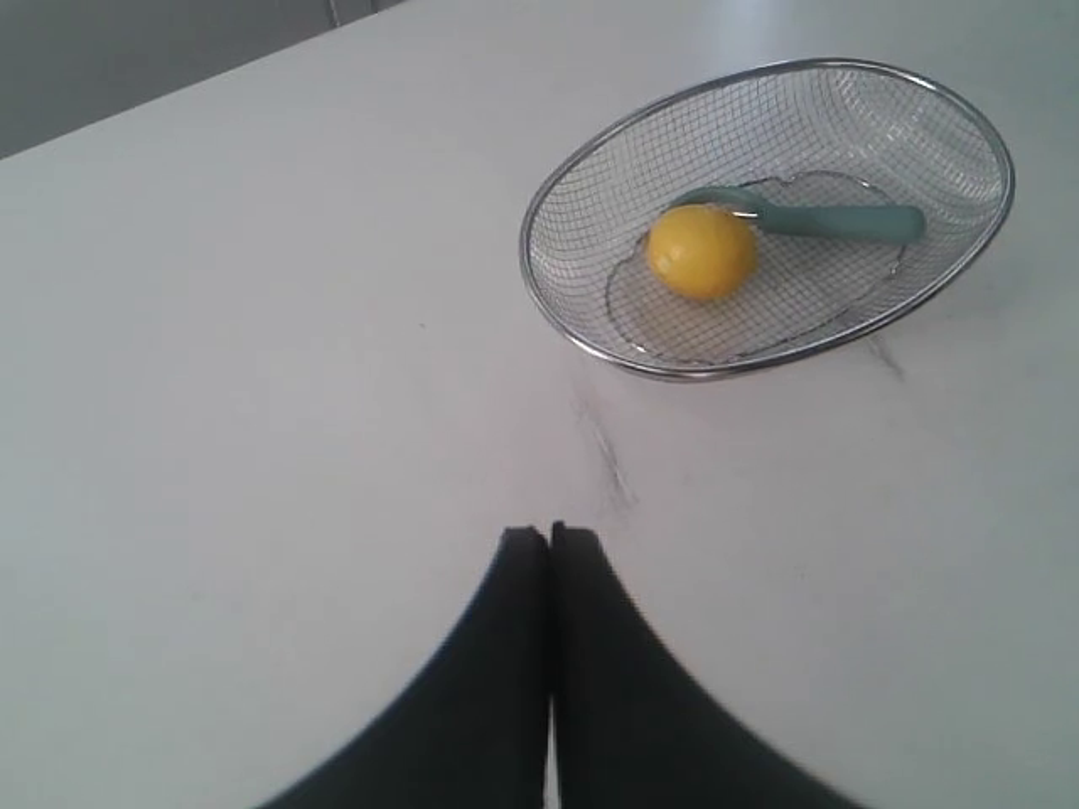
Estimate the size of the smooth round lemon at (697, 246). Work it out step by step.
True size: about 6.2 cm
Edges: (664, 213), (737, 286)
Size in the image = sqrt((737 - 664)^2 + (286 - 213)^2) = 103 px
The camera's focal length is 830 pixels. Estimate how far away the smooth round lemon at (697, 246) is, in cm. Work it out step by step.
Depth = focal length * true size / size in the image = 830 * 6.2 / 103 = 50.0 cm
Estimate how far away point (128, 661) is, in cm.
43.0
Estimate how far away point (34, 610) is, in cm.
45.0
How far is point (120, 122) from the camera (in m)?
0.70
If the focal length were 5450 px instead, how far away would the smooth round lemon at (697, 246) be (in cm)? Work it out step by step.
Depth = focal length * true size / size in the image = 5450 * 6.2 / 103 = 328.1 cm
